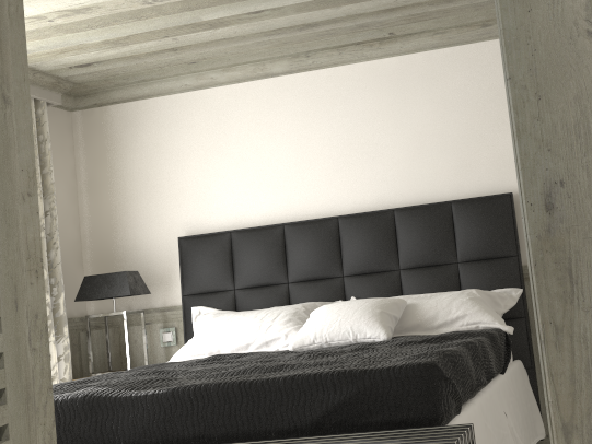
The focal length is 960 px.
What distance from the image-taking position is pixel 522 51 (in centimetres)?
151

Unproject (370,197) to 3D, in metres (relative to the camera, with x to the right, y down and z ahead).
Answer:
(0.52, -0.17, 6.63)

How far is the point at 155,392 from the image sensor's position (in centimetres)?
390

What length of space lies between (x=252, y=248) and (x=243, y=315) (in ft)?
1.97

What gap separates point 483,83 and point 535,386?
2.05 metres

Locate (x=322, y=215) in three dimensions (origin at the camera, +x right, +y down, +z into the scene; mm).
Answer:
(189, -43, 6735)

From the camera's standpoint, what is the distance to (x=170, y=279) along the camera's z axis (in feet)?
23.3

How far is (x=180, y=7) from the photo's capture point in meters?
5.46

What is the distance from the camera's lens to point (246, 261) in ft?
22.2

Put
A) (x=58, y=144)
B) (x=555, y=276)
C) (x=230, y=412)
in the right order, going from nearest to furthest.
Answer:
(x=555, y=276), (x=230, y=412), (x=58, y=144)

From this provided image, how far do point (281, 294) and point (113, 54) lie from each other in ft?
6.42

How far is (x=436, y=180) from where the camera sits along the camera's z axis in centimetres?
648

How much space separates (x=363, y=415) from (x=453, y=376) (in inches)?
17.4

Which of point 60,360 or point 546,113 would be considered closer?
point 546,113

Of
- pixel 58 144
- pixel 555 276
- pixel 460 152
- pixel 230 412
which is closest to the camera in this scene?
pixel 555 276

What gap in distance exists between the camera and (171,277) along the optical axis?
7088 mm

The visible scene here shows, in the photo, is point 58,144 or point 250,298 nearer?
point 250,298

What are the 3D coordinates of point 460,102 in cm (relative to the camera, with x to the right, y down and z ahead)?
(112, -82, 645)

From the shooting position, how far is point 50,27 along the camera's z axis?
5646 millimetres

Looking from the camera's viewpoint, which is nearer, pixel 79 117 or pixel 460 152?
pixel 460 152

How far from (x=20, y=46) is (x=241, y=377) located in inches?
79.0

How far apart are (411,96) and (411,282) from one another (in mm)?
1292

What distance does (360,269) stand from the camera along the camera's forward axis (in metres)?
6.49
